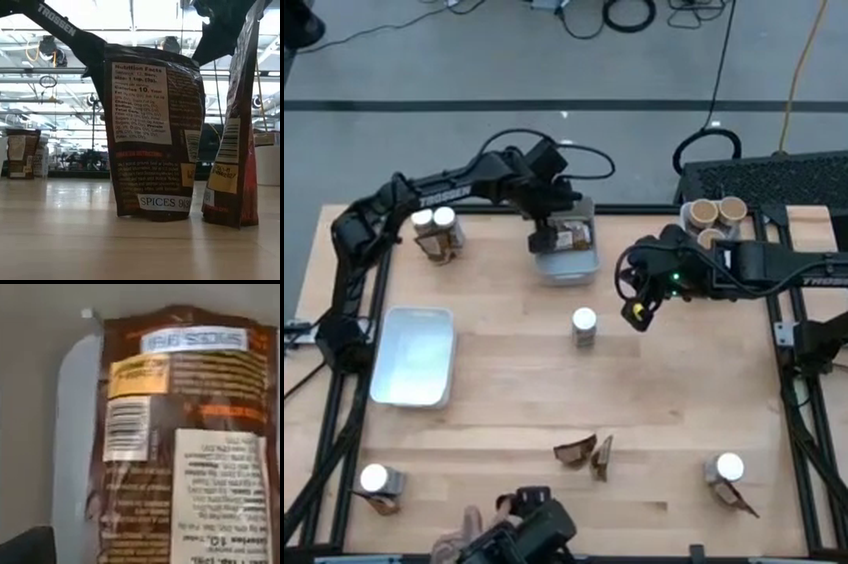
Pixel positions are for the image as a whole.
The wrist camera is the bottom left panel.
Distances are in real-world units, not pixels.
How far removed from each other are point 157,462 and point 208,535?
3.2 centimetres

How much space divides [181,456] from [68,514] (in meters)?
0.059

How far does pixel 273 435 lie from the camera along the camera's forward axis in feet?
0.563

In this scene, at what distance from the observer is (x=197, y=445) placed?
0.539 feet

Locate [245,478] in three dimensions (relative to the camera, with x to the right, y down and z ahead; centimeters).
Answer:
(3.9, 2.0, 16.4)

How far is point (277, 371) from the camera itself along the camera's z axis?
0.185 metres

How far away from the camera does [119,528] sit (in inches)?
6.29

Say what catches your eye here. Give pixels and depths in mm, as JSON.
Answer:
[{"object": "grey tray", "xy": [7, 314], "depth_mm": 157}]

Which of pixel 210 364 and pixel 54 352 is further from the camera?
pixel 54 352

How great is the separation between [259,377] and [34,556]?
0.115m

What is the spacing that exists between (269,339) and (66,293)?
0.080m

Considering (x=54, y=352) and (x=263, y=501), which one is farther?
(x=54, y=352)

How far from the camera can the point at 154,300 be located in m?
0.181

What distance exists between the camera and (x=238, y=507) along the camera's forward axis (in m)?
0.162

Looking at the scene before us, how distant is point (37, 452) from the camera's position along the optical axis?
185 mm

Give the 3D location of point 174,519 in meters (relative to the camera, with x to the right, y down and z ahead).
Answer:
(0.012, 0.034, 0.160)

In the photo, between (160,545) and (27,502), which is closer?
(160,545)

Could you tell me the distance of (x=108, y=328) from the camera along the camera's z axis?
18.2 centimetres
